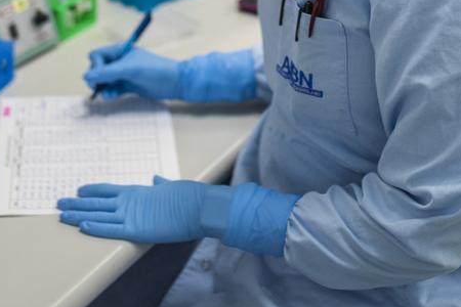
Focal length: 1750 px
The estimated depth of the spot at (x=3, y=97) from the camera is 210 centimeters.
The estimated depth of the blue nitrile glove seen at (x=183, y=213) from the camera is 184 centimeters.
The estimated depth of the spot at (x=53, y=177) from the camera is 194 centimeters.
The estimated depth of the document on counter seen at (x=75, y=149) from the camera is 199 centimeters.
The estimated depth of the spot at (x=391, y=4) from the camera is 173 centimeters.
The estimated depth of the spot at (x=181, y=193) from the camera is 186 centimeters.
